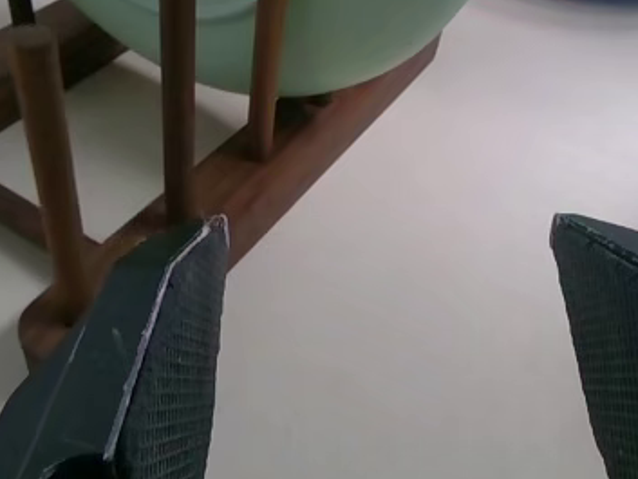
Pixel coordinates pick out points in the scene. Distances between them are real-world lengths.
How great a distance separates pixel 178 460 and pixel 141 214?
5.25 inches

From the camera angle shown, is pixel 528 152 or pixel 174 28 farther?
pixel 528 152

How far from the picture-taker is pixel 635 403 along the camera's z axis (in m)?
0.079

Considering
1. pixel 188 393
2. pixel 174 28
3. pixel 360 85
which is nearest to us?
pixel 188 393

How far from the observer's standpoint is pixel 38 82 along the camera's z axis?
0.420ft

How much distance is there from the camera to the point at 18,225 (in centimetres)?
20.2

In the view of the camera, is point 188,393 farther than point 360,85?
No

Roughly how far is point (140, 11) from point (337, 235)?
9.5 centimetres

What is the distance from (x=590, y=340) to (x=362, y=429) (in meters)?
0.101

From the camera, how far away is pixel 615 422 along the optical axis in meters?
0.086

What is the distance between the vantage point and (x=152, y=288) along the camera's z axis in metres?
0.076

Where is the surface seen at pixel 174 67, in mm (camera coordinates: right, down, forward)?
(-34, -40, 163)

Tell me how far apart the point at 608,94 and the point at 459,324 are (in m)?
0.159

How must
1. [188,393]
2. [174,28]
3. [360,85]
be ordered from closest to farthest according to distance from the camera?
[188,393] < [174,28] < [360,85]

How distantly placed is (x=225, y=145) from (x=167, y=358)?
159 mm

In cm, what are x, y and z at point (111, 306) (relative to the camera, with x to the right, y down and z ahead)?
(-2.1, 0.7, 7.4)

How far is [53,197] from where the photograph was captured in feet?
0.486

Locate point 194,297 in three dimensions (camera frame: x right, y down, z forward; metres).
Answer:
(-0.015, 0.007, 0.087)

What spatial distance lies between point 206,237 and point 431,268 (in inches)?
5.64

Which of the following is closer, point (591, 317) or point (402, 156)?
point (591, 317)

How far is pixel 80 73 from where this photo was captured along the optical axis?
0.869 ft

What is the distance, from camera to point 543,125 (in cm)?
29.0

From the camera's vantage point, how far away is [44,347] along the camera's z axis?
169mm
